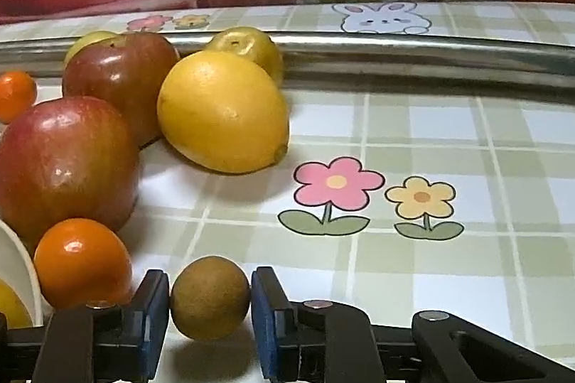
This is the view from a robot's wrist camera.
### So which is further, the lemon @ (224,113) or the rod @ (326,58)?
the rod

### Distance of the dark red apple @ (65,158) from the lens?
203mm

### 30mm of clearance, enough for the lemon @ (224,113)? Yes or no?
no

